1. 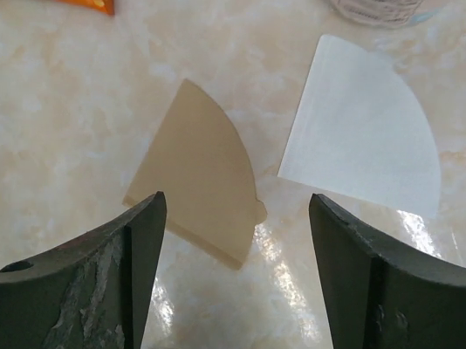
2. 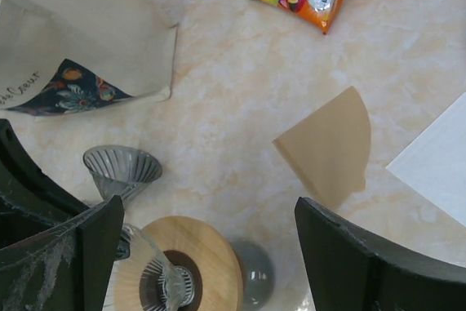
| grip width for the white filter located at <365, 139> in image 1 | 0.103 meters |
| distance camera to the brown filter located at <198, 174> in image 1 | 0.280 meters |
